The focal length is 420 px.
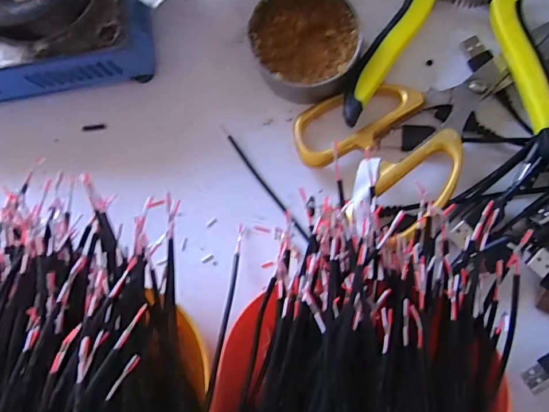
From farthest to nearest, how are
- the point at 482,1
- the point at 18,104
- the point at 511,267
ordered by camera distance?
the point at 18,104, the point at 482,1, the point at 511,267

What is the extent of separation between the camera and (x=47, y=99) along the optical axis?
0.909ft

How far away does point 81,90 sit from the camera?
0.274 meters

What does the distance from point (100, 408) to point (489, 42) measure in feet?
0.903

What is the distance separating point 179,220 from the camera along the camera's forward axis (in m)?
0.259

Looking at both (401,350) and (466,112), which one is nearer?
(401,350)

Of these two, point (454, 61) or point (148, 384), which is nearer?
point (148, 384)

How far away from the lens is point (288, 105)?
259 mm

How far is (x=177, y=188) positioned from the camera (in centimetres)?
26.0

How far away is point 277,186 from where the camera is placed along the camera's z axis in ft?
0.823

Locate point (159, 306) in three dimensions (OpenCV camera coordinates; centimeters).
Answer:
(-5.4, 4.8, 21.9)

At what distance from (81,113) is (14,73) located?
39 millimetres

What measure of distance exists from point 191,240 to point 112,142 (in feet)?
0.258

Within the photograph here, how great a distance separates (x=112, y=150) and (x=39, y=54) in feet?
0.204

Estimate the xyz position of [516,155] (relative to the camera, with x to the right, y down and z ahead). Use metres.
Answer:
(0.137, -0.029, 0.223)

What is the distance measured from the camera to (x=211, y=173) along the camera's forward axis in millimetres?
258

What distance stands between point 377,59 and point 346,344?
155 mm

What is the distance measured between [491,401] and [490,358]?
0.020 metres

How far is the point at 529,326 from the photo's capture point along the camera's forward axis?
22.2 cm

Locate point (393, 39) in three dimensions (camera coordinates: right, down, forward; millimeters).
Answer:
(69, -97, 234)

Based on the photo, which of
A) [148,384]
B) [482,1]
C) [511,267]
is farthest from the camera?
[482,1]

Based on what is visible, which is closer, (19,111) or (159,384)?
(159,384)

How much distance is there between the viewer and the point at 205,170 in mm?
259
